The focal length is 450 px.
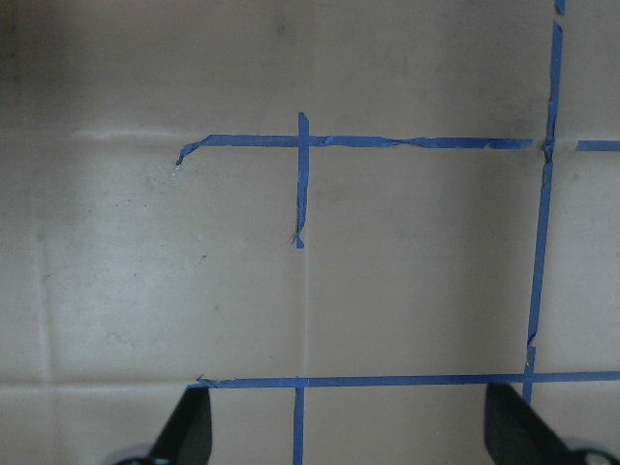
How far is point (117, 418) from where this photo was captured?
454 millimetres

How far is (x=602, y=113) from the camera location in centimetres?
43.2

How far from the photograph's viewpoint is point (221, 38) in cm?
40.2

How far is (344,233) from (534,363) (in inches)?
9.65

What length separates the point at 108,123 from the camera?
0.408 meters

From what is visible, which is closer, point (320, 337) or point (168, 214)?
point (168, 214)

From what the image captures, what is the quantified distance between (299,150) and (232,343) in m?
0.201

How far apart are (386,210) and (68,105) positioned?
1.006 feet

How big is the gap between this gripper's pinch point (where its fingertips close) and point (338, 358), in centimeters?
30.6

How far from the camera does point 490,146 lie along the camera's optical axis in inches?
16.99

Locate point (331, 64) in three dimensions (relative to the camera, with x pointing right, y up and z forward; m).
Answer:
(0.018, 0.153, 0.411)

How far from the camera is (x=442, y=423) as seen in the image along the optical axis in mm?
475

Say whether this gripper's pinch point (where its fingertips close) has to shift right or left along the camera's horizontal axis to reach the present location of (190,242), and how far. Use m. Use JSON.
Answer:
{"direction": "left", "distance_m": 0.128}

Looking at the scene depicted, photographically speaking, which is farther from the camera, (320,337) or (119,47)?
(320,337)

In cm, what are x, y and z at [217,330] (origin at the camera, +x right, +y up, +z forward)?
(-9.3, -9.7, 44.5)

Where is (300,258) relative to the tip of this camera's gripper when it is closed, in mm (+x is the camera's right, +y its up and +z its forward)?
(-23, 33, 278)

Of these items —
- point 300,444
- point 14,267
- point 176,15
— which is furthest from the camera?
point 300,444

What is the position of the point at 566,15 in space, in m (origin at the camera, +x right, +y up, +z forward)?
(0.236, 0.202, 0.415)

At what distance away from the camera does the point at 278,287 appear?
44.1cm

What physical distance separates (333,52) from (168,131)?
16.7 cm

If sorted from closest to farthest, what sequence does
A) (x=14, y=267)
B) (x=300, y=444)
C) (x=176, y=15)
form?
(x=176, y=15), (x=14, y=267), (x=300, y=444)

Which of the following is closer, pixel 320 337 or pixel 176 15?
pixel 176 15

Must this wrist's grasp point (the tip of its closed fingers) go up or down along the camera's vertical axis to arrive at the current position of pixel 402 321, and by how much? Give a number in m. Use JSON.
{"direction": "down", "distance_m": 0.032}

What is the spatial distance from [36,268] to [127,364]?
0.413 feet

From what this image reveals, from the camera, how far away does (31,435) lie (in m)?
0.451

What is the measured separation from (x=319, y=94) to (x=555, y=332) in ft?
1.120

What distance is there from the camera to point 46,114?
1.325 ft
